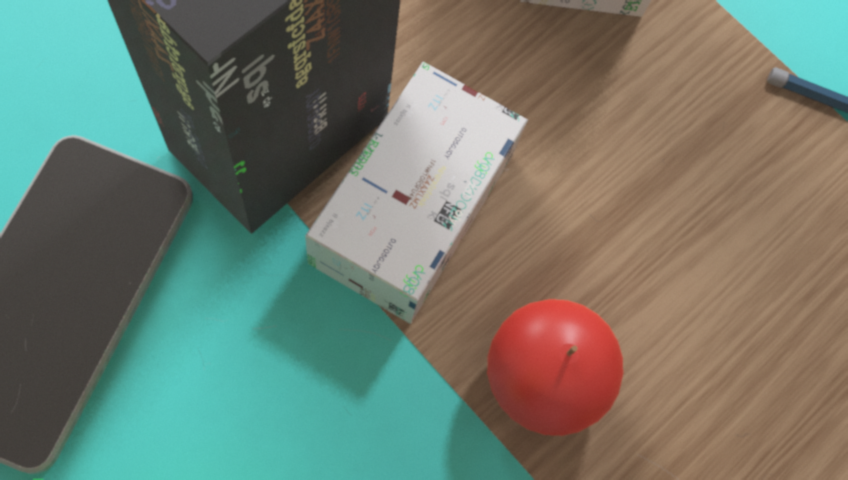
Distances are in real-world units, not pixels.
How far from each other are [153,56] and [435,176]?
0.14m

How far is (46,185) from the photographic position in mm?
462

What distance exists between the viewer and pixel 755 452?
456 mm

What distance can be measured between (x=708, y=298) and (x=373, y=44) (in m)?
0.22

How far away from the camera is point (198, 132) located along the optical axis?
15.57 inches

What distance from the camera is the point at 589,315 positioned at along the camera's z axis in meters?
0.42

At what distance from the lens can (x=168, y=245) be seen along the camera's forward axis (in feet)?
1.51

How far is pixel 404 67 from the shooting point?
0.51 metres

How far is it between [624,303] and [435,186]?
0.12m

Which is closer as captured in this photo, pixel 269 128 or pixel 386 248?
pixel 269 128

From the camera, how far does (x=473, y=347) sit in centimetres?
46.1

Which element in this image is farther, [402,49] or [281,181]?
[402,49]

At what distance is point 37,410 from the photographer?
426 millimetres

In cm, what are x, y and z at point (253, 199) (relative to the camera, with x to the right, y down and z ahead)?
(-8.0, -1.9, 43.6)

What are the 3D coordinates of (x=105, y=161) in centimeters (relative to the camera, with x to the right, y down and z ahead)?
(-16.1, -4.0, 46.9)

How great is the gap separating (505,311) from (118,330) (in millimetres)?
189

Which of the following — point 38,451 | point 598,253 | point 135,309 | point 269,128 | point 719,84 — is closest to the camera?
point 269,128
